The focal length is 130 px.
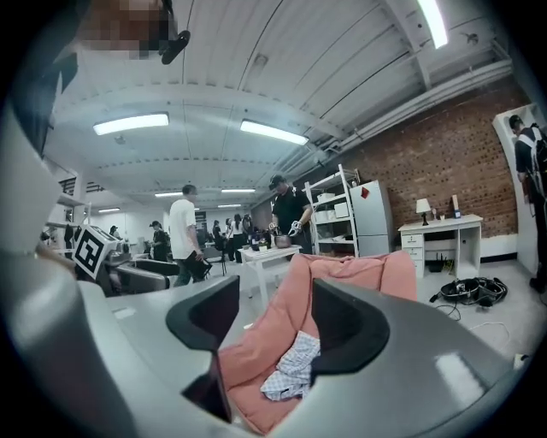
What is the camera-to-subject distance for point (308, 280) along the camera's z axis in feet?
2.20

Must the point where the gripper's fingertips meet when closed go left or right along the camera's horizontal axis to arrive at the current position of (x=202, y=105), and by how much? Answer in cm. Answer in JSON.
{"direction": "left", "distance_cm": 109.5}

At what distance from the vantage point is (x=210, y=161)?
297.2 cm

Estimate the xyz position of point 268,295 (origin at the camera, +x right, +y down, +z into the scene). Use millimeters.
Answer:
(-116, 1254, 1801)

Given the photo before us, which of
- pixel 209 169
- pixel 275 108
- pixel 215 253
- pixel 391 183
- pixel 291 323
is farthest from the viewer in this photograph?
pixel 209 169

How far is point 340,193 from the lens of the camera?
2.85 meters

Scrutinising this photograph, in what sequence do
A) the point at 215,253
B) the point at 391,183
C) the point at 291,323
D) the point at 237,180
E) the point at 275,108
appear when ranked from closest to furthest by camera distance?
the point at 291,323 → the point at 275,108 → the point at 391,183 → the point at 215,253 → the point at 237,180

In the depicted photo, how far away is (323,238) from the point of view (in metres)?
3.05

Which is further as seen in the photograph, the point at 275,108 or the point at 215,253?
the point at 215,253

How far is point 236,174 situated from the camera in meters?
3.95

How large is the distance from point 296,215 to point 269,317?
134.0 cm

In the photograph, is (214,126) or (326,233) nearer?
(214,126)

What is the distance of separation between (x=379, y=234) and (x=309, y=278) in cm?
176.2

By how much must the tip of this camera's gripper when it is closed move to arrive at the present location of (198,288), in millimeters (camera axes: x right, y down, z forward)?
(-36, -12, -47)

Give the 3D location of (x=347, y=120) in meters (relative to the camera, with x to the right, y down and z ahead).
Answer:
(1.442, -1.916, 2.070)

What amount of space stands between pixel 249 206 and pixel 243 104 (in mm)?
4133

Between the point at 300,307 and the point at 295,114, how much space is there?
2477 millimetres

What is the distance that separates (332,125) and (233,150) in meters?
2.23

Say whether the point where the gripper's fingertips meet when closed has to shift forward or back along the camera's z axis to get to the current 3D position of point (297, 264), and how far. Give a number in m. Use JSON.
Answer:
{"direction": "forward", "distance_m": 0.625}

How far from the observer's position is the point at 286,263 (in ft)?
5.25

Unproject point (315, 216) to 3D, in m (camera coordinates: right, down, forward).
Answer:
(0.922, 0.052, 2.931)

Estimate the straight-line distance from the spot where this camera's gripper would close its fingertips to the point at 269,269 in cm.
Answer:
143.2

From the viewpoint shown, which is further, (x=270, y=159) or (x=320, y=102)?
(x=270, y=159)

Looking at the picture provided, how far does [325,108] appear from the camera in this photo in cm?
181.1

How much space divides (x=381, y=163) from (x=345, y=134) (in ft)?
3.45

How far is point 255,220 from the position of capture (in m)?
5.43

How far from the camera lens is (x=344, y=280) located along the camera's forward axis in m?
0.54
